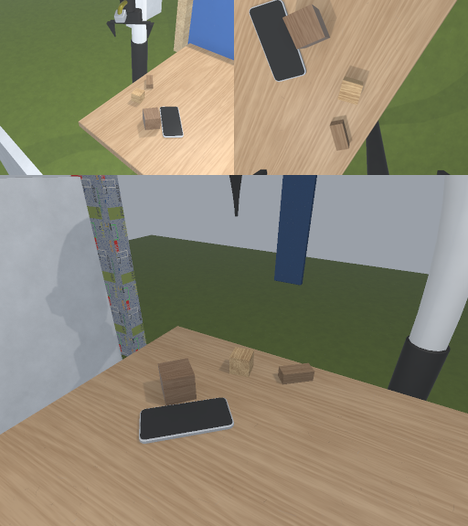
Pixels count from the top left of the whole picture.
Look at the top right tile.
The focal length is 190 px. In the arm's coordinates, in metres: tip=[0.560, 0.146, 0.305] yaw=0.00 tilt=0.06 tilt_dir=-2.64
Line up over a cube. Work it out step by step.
Cube: at (350, 90)
Going straight down, the gripper lands at: (359, 85)
Gap right in the picture ≈ -0.015 m
Gap up in the picture ≈ -0.011 m
Picture right, in the arm's axes = (cos(yaw), sin(yaw)) = (cos(0.00), sin(0.00)) = (1.000, 0.000)
Picture up, in the arm's axes = (-sin(yaw), cos(yaw)) = (0.000, 1.000)
Move = gap right × picture right + gap up × picture up = -0.015 × (1.000, 0.000) + (-0.011) × (0.000, 1.000) = (-0.015, -0.011) m
Target = tip + move = (0.560, 0.146) + (-0.015, -0.011) = (0.545, 0.135) m
Distance to move = √((-0.015)² + (-0.011)²) = 0.019 m
Lined up before moving (within 0.02 m)? 0.019 < 0.02, so yes
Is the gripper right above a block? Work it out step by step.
Block: at (339, 135)
Going straight down, the gripper lands at: (359, 85)
Gap right in the picture ≈ -0.041 m
Gap up in the picture ≈ -0.116 m
Picture right, in the arm's axes = (cos(yaw), sin(yaw)) = (cos(0.00), sin(0.00)) = (1.000, 0.000)
Picture up, in the arm's axes = (-sin(yaw), cos(yaw)) = (0.000, 1.000)
Move = gap right × picture right + gap up × picture up = -0.041 × (1.000, 0.000) + (-0.116) × (0.000, 1.000) = (-0.041, -0.116) m
Target = tip + move = (0.560, 0.146) + (-0.041, -0.116) = (0.519, 0.030) m
Distance to move = √((-0.041)² + (-0.116)²) = 0.123 m
Lined up (within 0.02 m)? 0.123 ≥ 0.02, so no
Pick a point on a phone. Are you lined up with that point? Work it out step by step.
Phone: at (277, 40)
Going straight down, the gripper lands at: (359, 85)
Gap right in the picture ≈ -0.164 m
Gap up in the picture ≈ 0.083 m
Picture right, in the arm's axes = (cos(yaw), sin(yaw)) = (cos(0.00), sin(0.00)) = (1.000, 0.000)
Picture up, in the arm's axes = (-sin(yaw), cos(yaw)) = (0.000, 1.000)
Move = gap right × picture right + gap up × picture up = -0.164 × (1.000, 0.000) + 0.083 × (0.000, 1.000) = (-0.164, 0.083) m
Target = tip + move = (0.560, 0.146) + (-0.164, 0.083) = (0.396, 0.229) m
Distance to move = √((-0.164)² + 0.083²) = 0.184 m
Lined up (within 0.02 m)? 0.184 ≥ 0.02, so no
